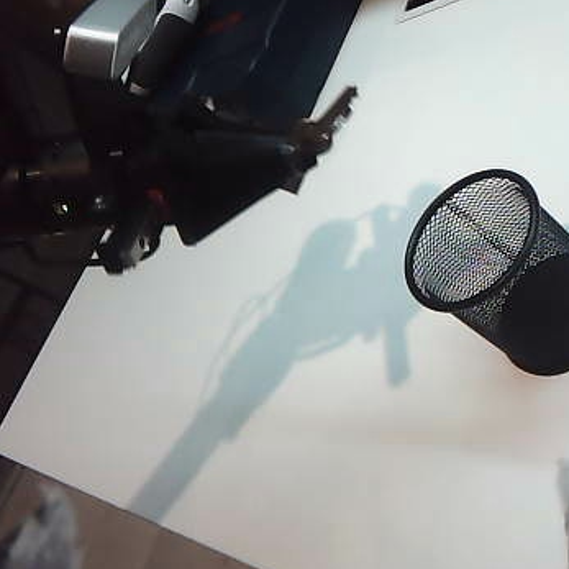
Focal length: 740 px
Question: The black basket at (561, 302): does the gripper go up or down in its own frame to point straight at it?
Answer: down

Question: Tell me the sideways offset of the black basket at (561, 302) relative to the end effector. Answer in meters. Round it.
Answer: 0.10 m to the right

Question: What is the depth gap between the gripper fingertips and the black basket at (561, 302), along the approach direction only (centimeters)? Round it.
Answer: 27 cm

